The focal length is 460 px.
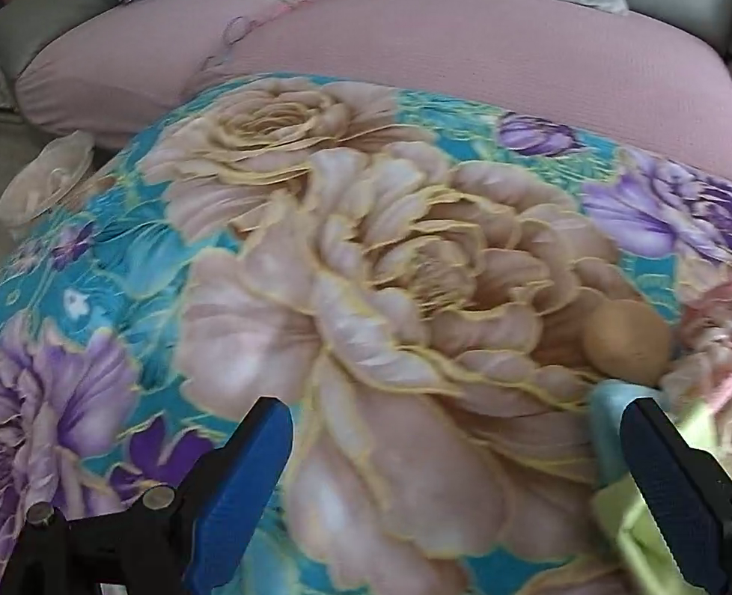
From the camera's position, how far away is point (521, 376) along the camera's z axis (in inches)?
8.37

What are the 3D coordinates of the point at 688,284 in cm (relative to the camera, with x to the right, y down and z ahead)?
(19.9, -0.7, 23.4)

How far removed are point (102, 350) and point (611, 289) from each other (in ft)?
1.01

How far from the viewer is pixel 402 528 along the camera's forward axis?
18.0 centimetres

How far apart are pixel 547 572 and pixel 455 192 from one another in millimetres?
235

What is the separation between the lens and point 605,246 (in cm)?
26.0

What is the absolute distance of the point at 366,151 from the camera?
0.33m

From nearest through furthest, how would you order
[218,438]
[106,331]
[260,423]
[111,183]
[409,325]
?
[260,423] < [218,438] < [409,325] < [106,331] < [111,183]

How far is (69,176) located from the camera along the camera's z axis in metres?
0.75

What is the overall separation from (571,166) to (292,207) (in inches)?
8.10

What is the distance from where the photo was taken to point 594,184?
0.971ft

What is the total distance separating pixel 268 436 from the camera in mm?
106

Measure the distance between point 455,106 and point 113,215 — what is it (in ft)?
0.99

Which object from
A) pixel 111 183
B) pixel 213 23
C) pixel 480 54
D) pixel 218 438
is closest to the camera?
pixel 218 438

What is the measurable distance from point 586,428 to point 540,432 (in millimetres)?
22

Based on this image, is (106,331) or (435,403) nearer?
(435,403)

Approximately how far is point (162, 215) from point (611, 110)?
1.337ft

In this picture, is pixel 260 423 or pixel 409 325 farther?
pixel 409 325

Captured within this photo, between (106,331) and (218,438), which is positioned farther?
(106,331)

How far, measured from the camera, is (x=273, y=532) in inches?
7.13

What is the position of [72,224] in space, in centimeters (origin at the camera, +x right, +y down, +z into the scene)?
(-24.3, -5.5, 31.8)

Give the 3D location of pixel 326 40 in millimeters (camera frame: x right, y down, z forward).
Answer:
(-62, -320, 517)

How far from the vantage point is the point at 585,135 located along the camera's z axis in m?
0.34
